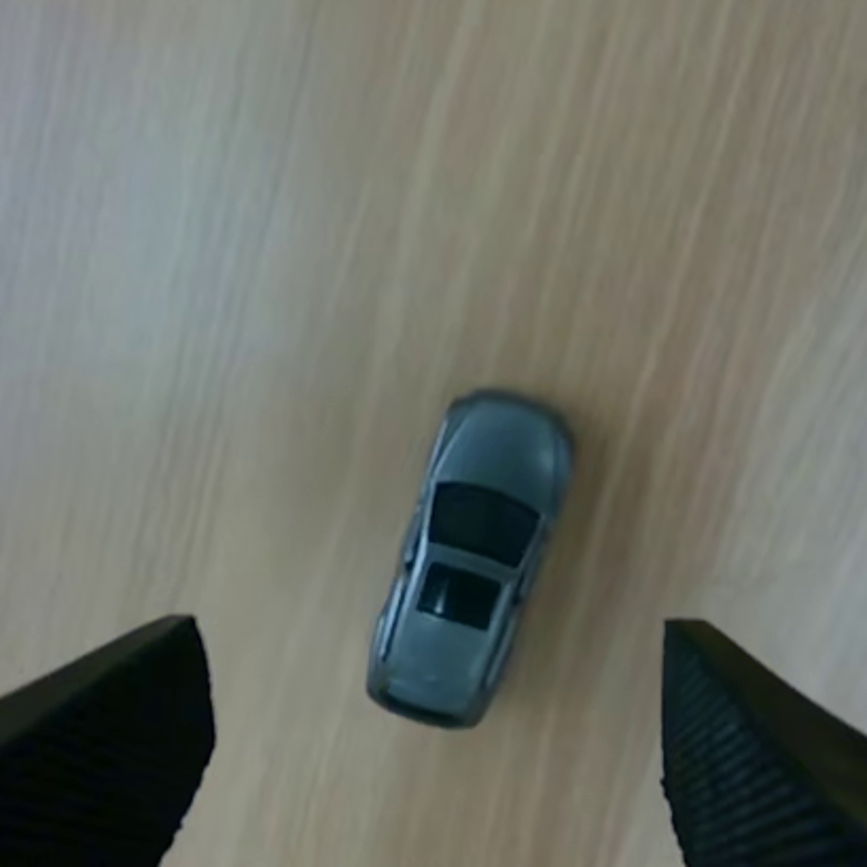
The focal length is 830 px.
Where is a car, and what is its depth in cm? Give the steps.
Position in the image: (473, 556)
Endpoints: (418, 720), (523, 397)
Size in pixels = sqrt((523 - 418)^2 + (720 - 397)^2) = 340 px
Physical size ≈ 6.7 cm
Distance from the camera = focal length * physical size / size in pixels = 830 * 6.7 / 340 = 16.4 cm
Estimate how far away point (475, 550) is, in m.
0.156
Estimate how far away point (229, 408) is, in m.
0.178
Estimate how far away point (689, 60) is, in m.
0.160
